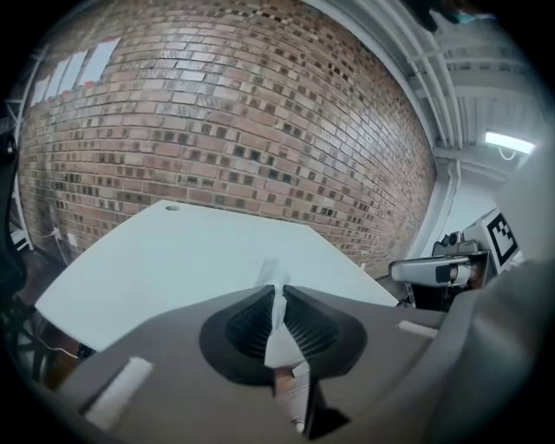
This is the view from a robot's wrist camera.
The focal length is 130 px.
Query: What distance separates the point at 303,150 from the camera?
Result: Around 63.4 centimetres.
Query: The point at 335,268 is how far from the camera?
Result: Around 39.6 centimetres.
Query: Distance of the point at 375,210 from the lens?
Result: Roughly 103.5 centimetres from the viewpoint.
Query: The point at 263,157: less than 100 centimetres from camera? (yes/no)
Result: yes
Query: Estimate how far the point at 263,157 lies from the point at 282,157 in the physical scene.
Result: Looks like 9.8 centimetres.
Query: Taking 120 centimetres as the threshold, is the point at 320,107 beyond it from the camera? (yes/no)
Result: no
